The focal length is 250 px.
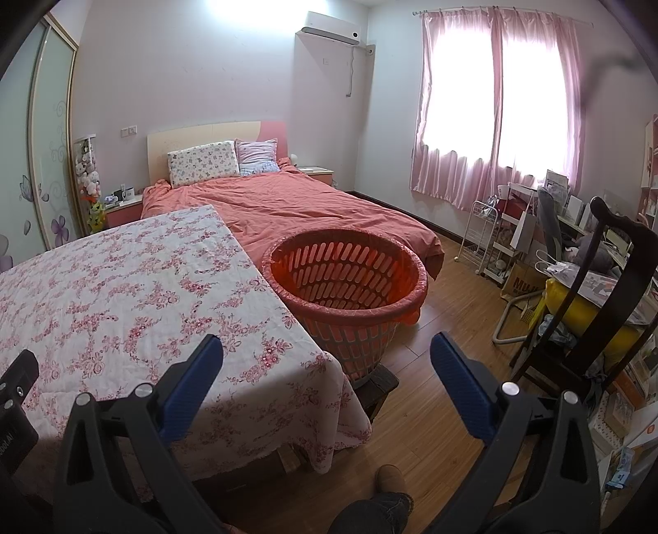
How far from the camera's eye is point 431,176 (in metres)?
2.41

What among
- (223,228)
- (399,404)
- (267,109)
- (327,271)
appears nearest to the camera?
(223,228)

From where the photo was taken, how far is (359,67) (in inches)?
101.51

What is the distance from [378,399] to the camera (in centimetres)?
50.6

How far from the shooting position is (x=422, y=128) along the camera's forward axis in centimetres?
228.2

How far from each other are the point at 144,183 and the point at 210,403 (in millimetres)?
2627

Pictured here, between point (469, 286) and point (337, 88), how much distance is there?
274.6 centimetres

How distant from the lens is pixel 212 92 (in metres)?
1.88

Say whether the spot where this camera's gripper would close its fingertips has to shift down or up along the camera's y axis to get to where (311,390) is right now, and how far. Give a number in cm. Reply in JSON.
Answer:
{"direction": "down", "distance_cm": 9.1}

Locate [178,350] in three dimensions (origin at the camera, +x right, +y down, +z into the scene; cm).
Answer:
(-15.5, 8.5, 22.0)

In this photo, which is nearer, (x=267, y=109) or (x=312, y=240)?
(x=312, y=240)

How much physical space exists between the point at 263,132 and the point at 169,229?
232.1 cm

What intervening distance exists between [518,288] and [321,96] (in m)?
2.88

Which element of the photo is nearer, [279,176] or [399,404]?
[399,404]

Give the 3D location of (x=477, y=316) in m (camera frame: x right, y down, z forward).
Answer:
(0.961, 0.311, 1.403)

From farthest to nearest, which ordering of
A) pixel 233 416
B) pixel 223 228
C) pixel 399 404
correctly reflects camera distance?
1. pixel 399 404
2. pixel 223 228
3. pixel 233 416

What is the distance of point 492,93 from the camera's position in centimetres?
151.5

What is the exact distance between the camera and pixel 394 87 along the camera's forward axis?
95.20 inches

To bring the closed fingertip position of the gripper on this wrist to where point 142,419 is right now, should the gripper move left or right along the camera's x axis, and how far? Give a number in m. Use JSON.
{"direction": "left", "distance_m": 0.055}

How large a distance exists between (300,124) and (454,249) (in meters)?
2.18

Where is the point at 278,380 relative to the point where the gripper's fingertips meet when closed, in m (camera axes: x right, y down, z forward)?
(-0.046, 0.065, 0.082)

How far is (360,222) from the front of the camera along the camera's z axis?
1.22 metres

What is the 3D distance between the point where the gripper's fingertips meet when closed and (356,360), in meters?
0.31

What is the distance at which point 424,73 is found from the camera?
197.1 centimetres

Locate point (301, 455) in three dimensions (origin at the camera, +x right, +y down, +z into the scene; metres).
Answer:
(-0.089, 0.631, 0.681)

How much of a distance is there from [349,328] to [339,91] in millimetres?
3290

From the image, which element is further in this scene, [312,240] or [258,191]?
[258,191]
